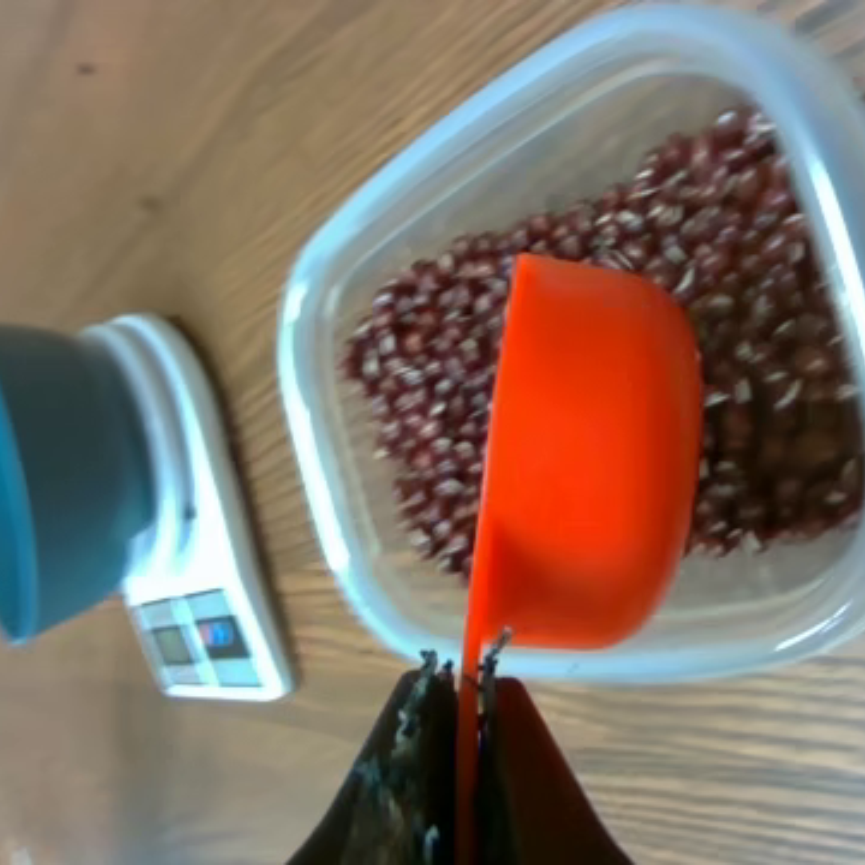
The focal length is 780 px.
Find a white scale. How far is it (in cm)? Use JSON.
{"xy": [195, 597], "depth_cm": 42.1}
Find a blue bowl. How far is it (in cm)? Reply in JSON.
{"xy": [37, 419], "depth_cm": 33.9}
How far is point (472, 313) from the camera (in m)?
0.201
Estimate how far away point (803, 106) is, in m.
0.110
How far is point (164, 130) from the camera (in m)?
0.414
